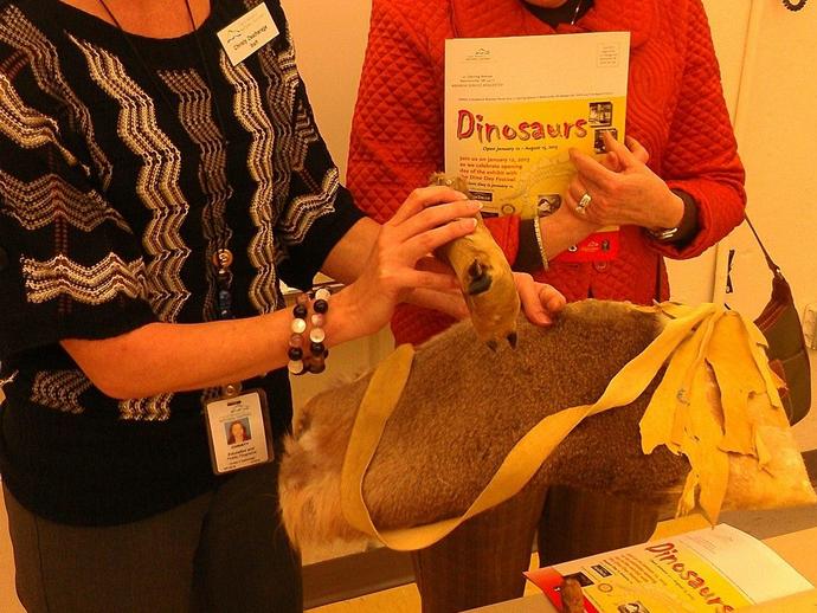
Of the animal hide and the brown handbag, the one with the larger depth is the brown handbag.
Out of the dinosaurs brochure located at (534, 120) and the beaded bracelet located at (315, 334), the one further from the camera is the dinosaurs brochure.
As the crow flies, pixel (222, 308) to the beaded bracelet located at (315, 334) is 0.14 meters.
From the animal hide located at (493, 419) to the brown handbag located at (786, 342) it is 0.55 meters.
